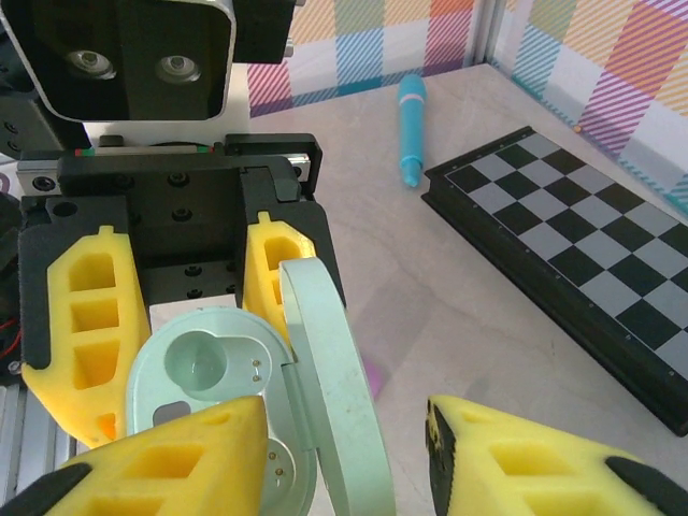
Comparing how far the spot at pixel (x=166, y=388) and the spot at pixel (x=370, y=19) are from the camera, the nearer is the spot at pixel (x=166, y=388).
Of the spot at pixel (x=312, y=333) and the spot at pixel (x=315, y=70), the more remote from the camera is the spot at pixel (x=315, y=70).
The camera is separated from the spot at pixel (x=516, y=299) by 18 in.
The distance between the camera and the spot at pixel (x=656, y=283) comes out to 16 in.
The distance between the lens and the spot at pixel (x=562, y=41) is 25 in.
